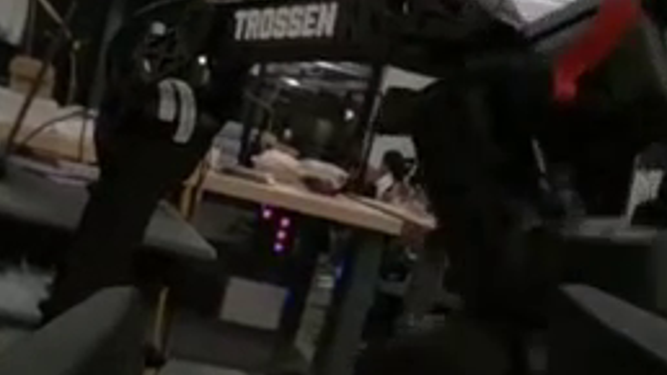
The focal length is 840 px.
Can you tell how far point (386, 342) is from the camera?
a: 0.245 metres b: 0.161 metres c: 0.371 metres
c
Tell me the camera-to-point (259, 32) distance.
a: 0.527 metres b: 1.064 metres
a
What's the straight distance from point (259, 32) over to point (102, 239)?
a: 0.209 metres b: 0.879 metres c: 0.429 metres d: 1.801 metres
a
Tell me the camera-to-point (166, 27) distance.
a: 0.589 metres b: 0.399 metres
a
